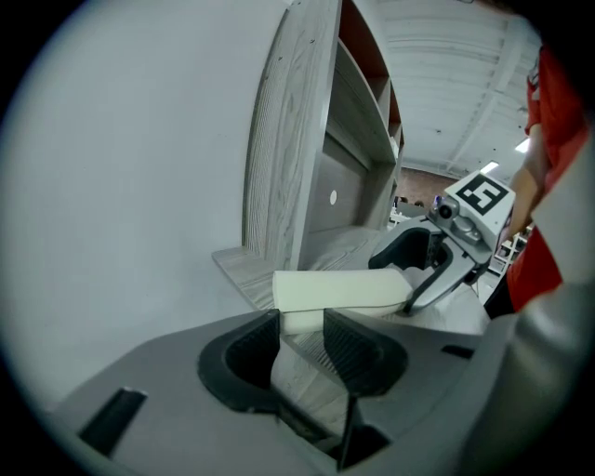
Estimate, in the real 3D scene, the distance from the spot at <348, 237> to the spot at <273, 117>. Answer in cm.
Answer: Measured in 3D, the distance from the spot at <348, 237> to the spot at <273, 117> is 38.5 cm.
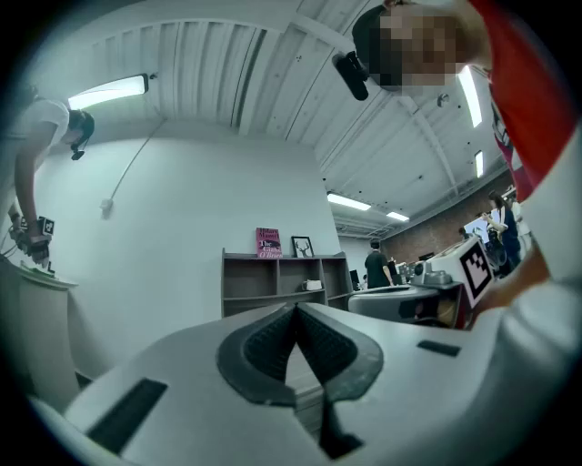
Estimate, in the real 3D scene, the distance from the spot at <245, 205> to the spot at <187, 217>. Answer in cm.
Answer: Measured in 3D, the distance from the spot at <245, 205> to the spot at <187, 217> is 43.8 cm.
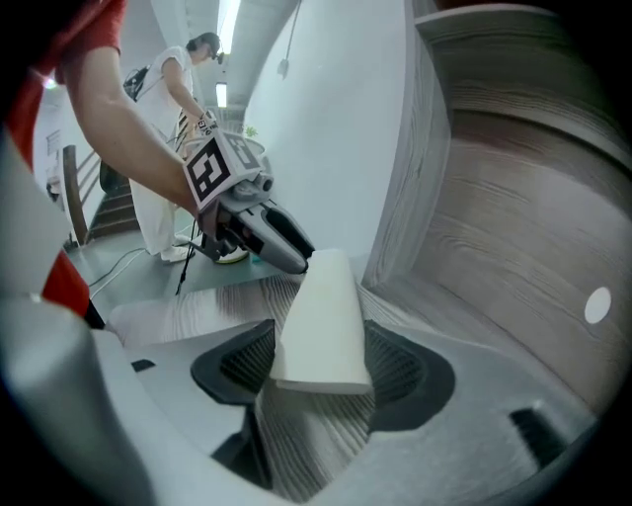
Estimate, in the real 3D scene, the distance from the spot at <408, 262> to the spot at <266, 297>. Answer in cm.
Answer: Measured in 3D, the distance from the spot at <408, 262> to the spot at <266, 297> is 23.4 cm.
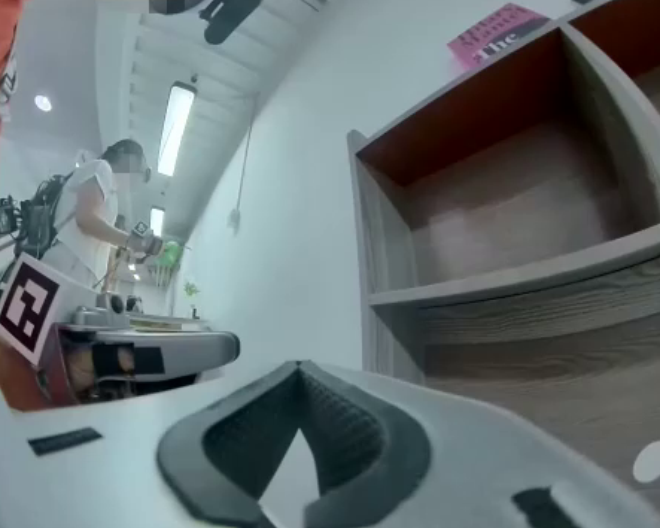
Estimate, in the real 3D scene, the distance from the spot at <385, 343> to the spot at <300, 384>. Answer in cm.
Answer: Measured in 3D, the distance from the spot at <385, 343> to the spot at <300, 384> is 18.0 cm.
